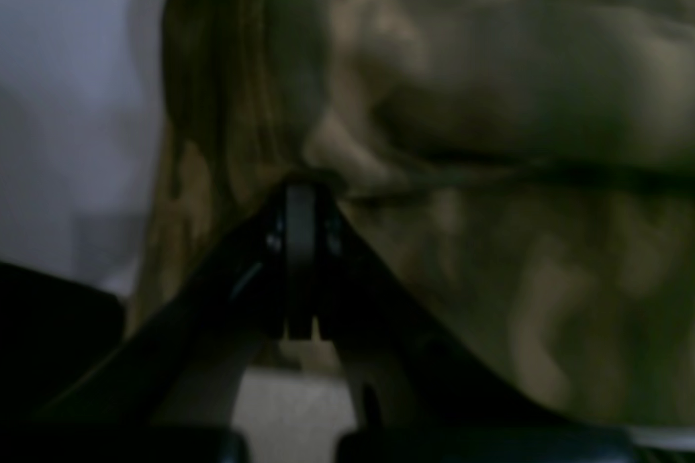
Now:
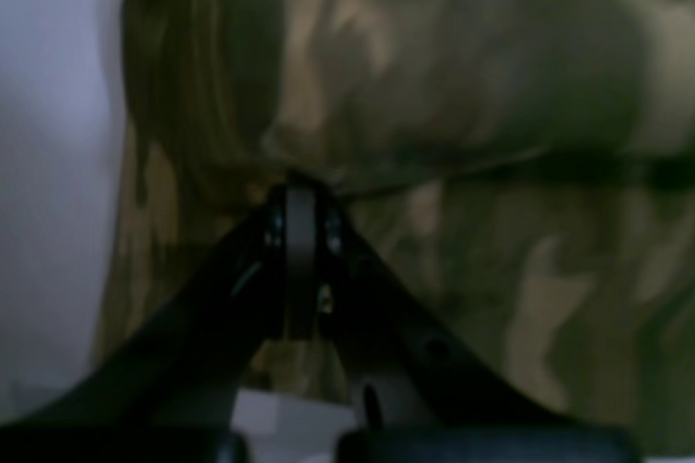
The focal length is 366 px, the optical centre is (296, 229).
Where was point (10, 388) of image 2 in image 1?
[40, 222]
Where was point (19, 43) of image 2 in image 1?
out of view
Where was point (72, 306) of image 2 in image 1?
[121, 135]
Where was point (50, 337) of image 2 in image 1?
[92, 167]
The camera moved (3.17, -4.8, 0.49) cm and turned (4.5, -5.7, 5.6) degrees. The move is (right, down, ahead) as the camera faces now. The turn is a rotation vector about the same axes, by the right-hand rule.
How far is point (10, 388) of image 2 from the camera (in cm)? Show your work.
In image 1: (40, 222)
Lens distortion: small
Without the rotation = (40, 222) rotated by (-4.5, 5.7, -5.6) degrees = (92, 272)
Shift in y = 272 - 388 = -116 px
Pixels from centre = 272 - 229 = 43 px
Depth = (focal length × move down - pixels from centre × move ahead) / shift = (366 × (-4.8) - 43 × 0.49) / (-116) = (-1756.8 - 21.07) / (-116) = -1777.87 / (-116) = 15.3 cm
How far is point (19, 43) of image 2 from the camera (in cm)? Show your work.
In image 1: out of view, so can't triangulate
Depth by eye ≈ 13.2 cm
